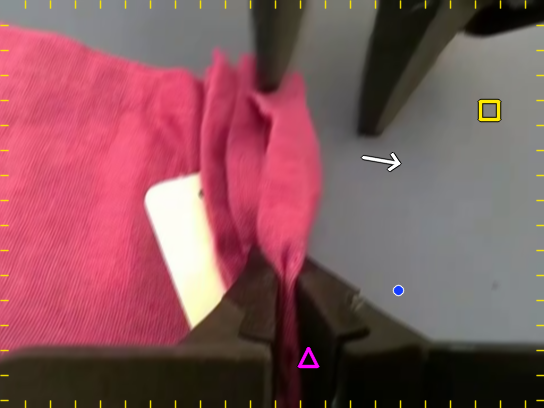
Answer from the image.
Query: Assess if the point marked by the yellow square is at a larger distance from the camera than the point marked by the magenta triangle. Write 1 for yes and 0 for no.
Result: 1
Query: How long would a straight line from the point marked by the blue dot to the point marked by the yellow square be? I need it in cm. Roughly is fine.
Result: approximately 9 centimetres
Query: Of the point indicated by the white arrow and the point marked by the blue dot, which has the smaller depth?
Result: the point marked by the blue dot
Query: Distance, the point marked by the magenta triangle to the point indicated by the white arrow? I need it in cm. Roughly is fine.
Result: approximately 8 centimetres
